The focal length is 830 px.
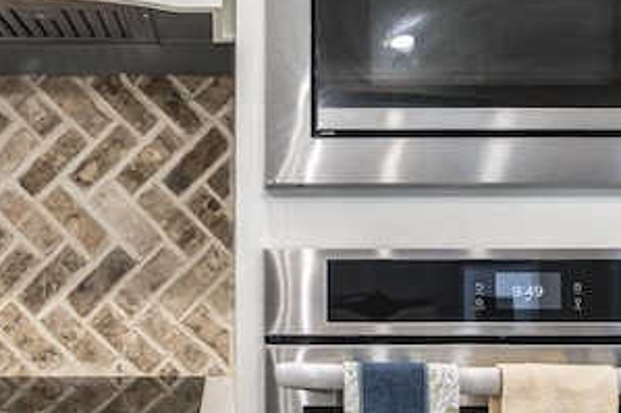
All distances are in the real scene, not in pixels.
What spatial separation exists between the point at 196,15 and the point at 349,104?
1.72 feet

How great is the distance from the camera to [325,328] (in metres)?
1.18

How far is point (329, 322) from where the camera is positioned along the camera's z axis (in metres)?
1.18

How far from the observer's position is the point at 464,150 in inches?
48.0

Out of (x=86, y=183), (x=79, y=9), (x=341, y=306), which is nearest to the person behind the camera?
(x=341, y=306)

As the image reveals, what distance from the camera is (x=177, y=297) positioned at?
1.85 meters

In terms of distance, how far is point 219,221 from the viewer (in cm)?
187

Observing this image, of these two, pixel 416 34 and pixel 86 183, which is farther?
pixel 86 183

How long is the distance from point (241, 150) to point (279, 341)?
28cm

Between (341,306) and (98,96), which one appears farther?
(98,96)

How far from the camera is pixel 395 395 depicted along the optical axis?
111 cm

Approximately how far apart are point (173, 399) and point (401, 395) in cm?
62

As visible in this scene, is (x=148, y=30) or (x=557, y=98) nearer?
(x=557, y=98)

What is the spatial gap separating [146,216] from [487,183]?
2.89 feet

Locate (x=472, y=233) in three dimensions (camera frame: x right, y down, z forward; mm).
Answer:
(233, 41, 1239)

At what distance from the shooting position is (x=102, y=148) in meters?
1.85

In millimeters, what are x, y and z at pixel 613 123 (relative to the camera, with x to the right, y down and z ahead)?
(425, -115, 1237)

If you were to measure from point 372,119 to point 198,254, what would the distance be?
77 centimetres

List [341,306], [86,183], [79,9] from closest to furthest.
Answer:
[341,306] → [79,9] → [86,183]

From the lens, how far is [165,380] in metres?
1.79

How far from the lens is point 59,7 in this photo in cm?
150

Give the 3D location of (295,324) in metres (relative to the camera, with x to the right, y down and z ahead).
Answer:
(-0.02, 0.17, 1.18)

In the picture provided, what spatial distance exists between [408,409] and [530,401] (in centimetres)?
16
